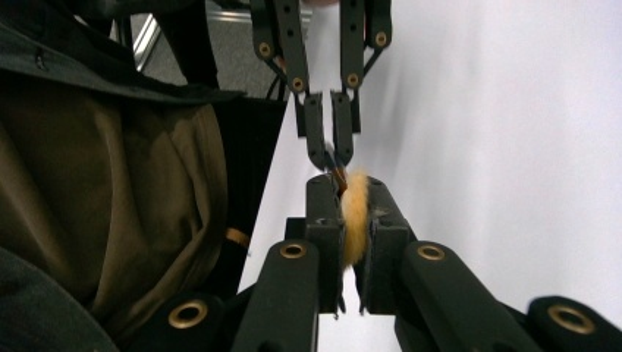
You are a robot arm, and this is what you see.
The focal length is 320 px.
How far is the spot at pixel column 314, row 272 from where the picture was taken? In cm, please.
Roughly 7.0 cm from the viewpoint.

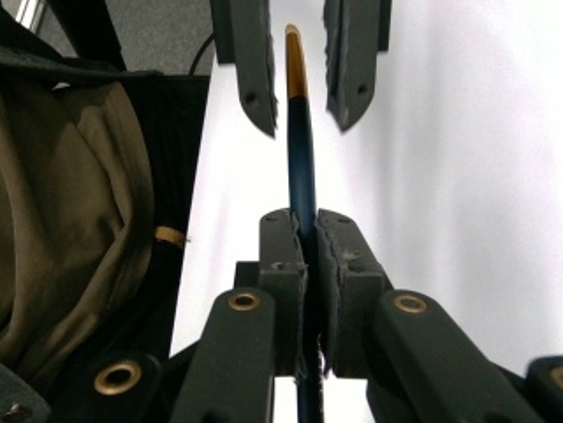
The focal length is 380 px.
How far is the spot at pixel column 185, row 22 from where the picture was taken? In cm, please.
Roughly 106.1 cm from the viewpoint.

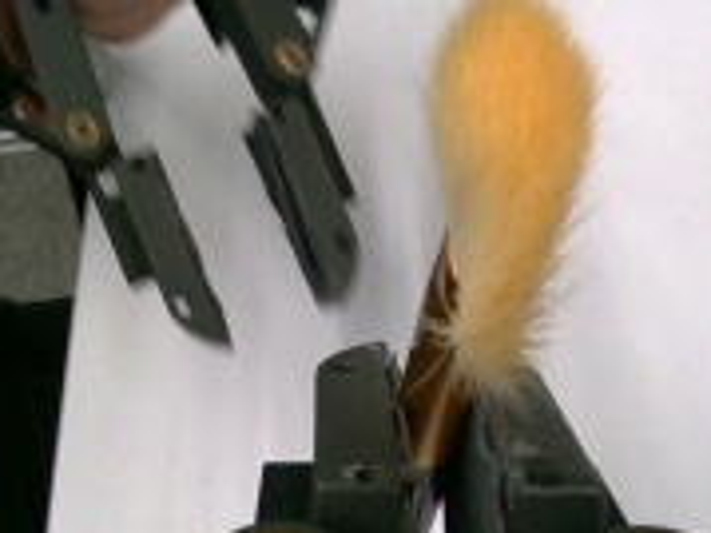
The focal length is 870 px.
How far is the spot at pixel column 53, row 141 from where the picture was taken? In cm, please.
Roughly 16.6 cm from the viewpoint.

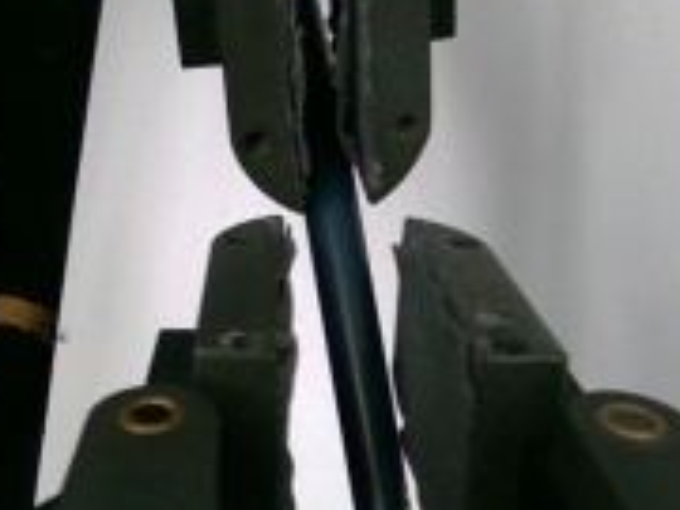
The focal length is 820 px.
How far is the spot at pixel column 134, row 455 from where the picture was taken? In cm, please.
Roughly 6.8 cm from the viewpoint.

